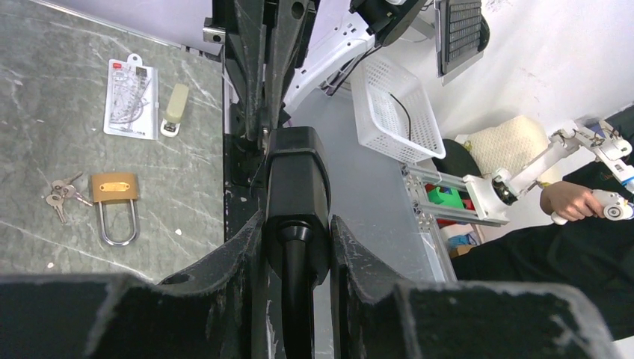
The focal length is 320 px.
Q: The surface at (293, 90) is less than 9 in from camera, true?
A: no
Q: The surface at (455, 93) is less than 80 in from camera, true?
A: yes
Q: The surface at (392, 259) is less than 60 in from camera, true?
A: yes
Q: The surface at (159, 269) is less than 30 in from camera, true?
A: yes
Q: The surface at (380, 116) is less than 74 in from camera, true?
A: yes
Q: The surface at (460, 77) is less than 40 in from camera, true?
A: no
